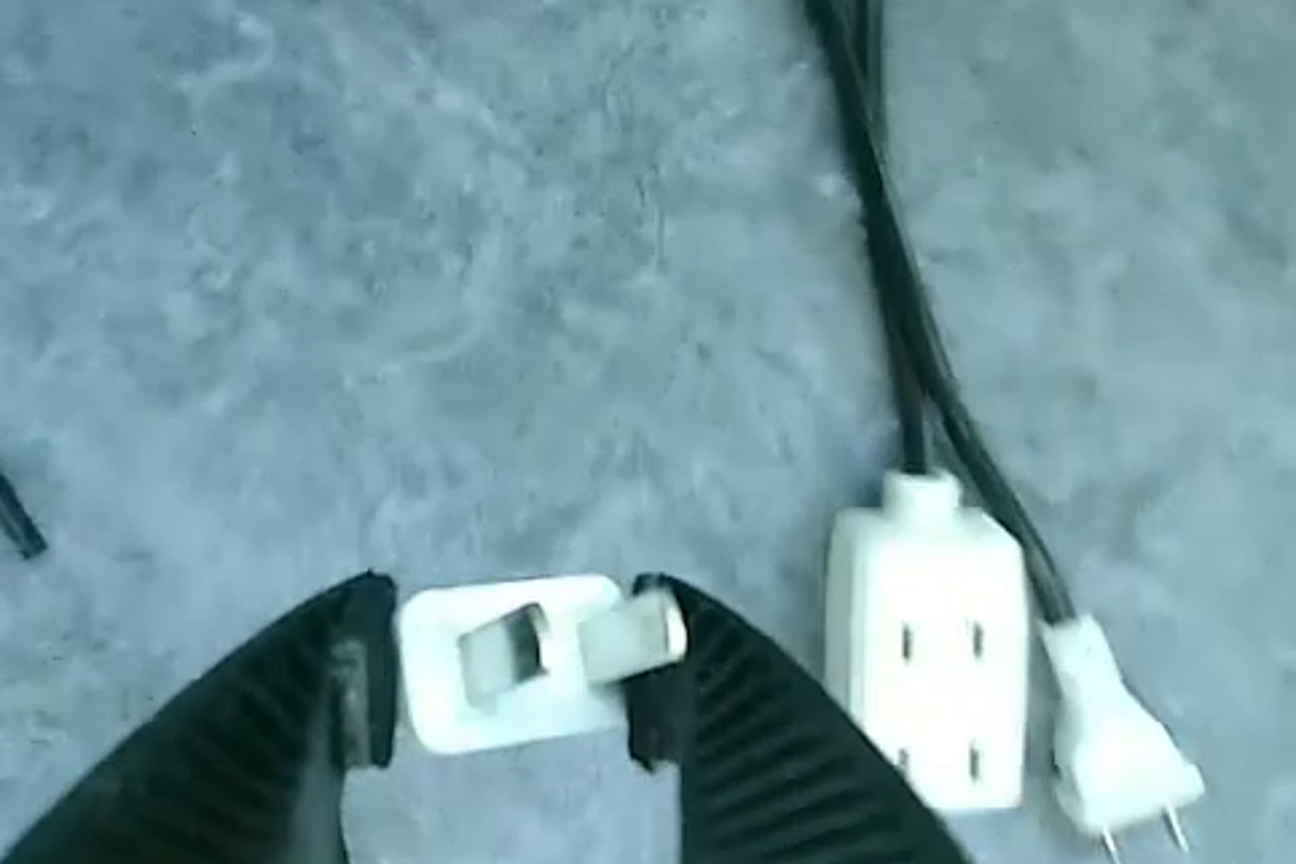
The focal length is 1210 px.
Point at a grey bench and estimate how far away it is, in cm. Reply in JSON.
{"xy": [446, 138], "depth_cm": 19.3}
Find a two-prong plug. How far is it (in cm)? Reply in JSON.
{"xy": [1117, 741], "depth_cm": 21.7}
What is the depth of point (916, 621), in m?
0.200
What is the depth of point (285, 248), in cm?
19.6
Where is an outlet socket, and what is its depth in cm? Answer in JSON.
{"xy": [924, 648], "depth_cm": 20.0}
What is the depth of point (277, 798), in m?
0.093
